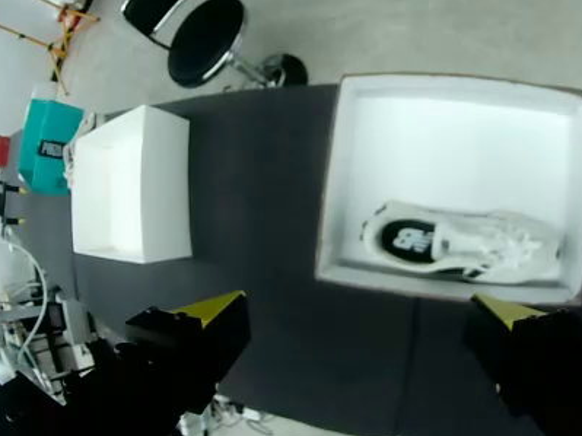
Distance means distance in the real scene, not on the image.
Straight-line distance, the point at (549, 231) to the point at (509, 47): 1.08 m.
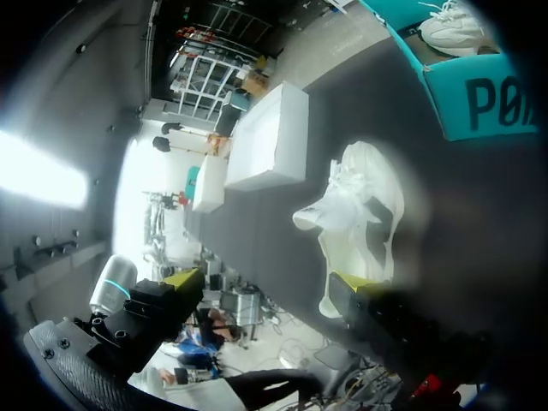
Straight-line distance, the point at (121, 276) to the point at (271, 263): 0.44 m.
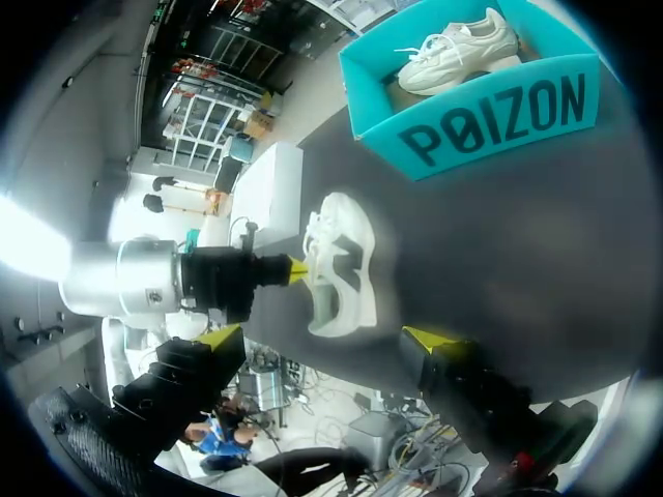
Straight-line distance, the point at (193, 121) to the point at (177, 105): 1.11 m.
